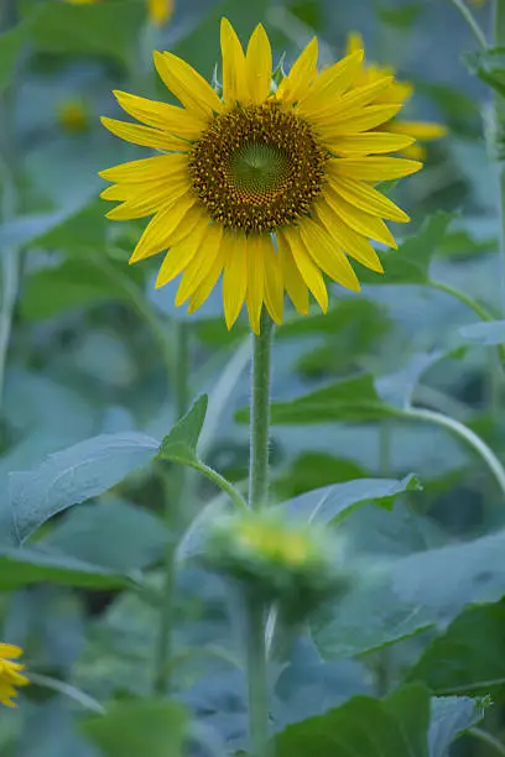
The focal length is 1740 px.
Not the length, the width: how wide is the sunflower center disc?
63 mm
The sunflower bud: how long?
56 mm
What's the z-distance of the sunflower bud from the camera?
659 mm
